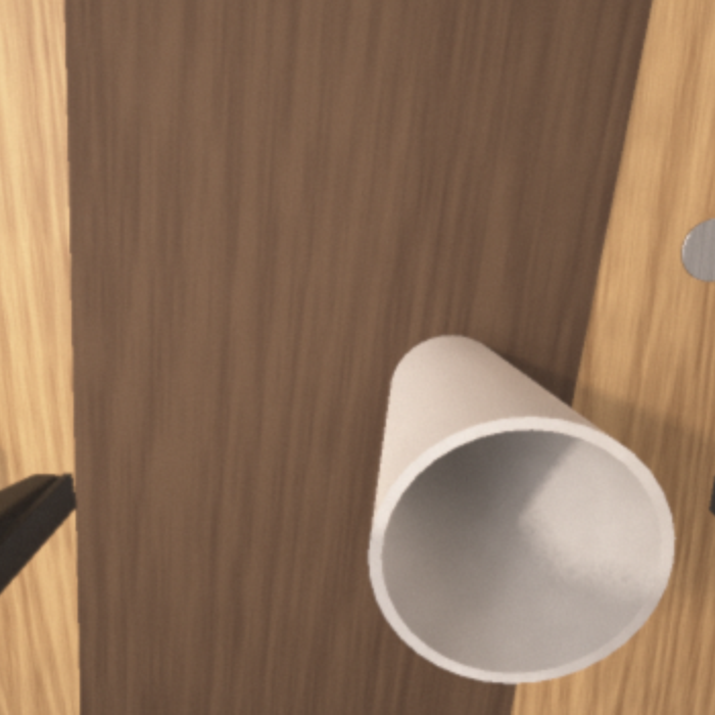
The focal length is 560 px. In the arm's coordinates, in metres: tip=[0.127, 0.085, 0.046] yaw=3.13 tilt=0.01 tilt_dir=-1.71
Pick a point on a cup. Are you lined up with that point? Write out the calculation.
Cup: pixel (509, 521)
Where the gripper would land: (373, 313)
Offset right in the image ≈ 0.045 m
Offset up in the image ≈ -0.058 m
Image right, in the arm's axes = (cos(yaw), sin(yaw)) = (cos(3.13), sin(3.13)) = (-1.000, 0.012)
Image up, in the arm's axes = (-sin(yaw), cos(yaw)) = (-0.012, -1.000)
Move = offset right × image right + offset up × image up = 0.045 × (-1.000, 0.012) + (-0.058) × (-0.012, -1.000) = (-0.044, 0.059) m
Target = tip + move = (0.127, 0.085) + (-0.044, 0.059) = (0.083, 0.144) m
Distance to move = √((-0.044)² + 0.059²) = 0.074 m
Lined up (within 0.02 m)? 0.074 ≥ 0.02, so no
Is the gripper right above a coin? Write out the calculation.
Coin: pixel (713, 250)
Where the gripper would land: (373, 313)
Offset right in the image ≈ 0.136 m
Offset up in the image ≈ 0.026 m
Image right, in the arm's axes = (cos(yaw), sin(yaw)) = (cos(3.13), sin(3.13)) = (-1.000, 0.012)
Image up, in the arm's axes = (-sin(yaw), cos(yaw)) = (-0.012, -1.000)
Move = offset right × image right + offset up × image up = 0.136 × (-1.000, 0.012) + 0.026 × (-0.012, -1.000) = (-0.136, -0.024) m
Target = tip + move = (0.127, 0.085) + (-0.136, -0.024) = (-0.009, 0.061) m
Distance to move = √((-0.136)² + (-0.024)²) = 0.138 m
Lined up (within 0.02 m)? 0.138 ≥ 0.02, so no
